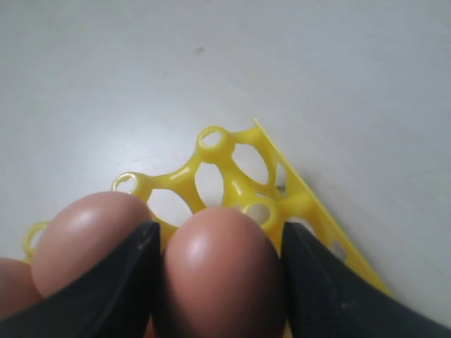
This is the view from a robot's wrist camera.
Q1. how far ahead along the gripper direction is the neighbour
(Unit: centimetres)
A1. 1.1

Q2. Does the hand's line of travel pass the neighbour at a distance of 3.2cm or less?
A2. no

